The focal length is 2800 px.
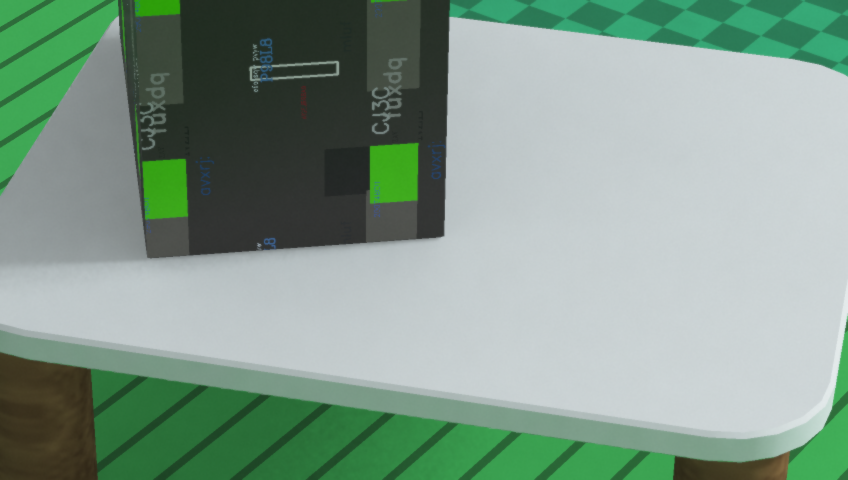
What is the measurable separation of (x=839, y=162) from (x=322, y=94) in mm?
135

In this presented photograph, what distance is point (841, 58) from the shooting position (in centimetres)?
269.1

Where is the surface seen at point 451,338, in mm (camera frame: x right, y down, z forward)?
(6, 21, 610)

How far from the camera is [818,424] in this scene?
1.950ft

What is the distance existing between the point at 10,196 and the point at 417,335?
10.9 centimetres

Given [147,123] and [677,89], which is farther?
[677,89]

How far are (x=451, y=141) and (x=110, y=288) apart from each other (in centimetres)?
9.9

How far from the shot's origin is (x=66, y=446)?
0.635 metres

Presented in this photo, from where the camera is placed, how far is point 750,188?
2.170 ft

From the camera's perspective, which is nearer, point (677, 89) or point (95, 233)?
point (95, 233)

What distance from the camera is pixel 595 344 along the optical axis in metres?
0.609

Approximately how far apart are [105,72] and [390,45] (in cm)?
11.6

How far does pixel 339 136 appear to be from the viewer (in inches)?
24.48

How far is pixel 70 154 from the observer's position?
66.9cm

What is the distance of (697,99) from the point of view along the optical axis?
0.695 metres

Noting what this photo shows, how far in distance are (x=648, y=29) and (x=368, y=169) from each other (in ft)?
6.971

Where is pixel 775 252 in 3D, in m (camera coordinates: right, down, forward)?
(0.080, 0.003, 0.639)

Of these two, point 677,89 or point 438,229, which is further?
point 677,89

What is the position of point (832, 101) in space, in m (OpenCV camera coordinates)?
(0.101, -0.034, 0.695)

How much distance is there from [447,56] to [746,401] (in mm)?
100

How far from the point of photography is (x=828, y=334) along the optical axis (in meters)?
0.613
